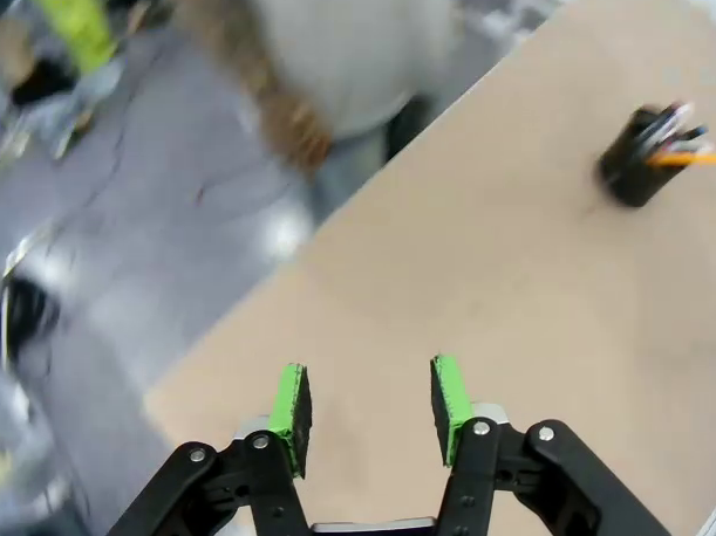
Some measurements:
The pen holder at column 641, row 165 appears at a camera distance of 0.36 m.
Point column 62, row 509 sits 1.09 m from the camera.
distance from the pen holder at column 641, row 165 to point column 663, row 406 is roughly 0.26 m
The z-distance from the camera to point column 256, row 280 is 1.35 m.
